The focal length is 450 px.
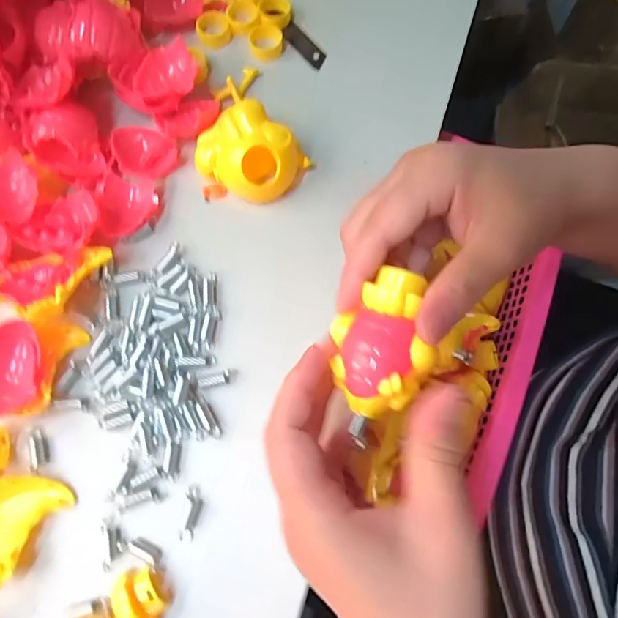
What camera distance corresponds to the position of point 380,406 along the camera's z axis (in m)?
0.202

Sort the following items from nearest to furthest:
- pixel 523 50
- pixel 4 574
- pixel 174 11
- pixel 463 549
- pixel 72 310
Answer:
pixel 463 549 < pixel 4 574 < pixel 72 310 < pixel 174 11 < pixel 523 50

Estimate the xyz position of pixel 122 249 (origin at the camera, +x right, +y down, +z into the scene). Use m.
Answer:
(-0.123, -0.039, 0.295)

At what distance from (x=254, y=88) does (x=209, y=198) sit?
0.352 feet

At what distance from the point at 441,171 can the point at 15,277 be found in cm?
25.6

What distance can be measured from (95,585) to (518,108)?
99.9 centimetres

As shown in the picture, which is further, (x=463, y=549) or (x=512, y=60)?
(x=512, y=60)

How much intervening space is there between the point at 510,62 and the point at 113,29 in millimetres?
1095

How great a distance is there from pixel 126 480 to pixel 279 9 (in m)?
0.363

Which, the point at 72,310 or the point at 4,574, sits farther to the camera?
the point at 72,310

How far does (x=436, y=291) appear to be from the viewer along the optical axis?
0.194 meters

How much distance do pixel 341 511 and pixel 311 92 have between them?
0.317m

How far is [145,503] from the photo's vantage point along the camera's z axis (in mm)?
250

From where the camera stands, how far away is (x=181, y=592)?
24.1cm

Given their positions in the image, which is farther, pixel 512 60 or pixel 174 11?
pixel 512 60

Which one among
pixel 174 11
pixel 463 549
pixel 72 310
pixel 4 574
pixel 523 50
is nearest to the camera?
pixel 463 549

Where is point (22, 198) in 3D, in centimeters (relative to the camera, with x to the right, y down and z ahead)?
(-18.0, -7.0, 28.0)

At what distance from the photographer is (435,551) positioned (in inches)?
6.59

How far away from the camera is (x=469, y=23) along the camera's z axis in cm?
44.6

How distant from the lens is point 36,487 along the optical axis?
0.246m

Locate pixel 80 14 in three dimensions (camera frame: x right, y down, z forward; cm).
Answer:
(-15.0, -19.4, 29.4)

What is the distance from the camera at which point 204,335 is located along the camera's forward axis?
0.279 meters

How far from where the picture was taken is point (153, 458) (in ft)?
0.835
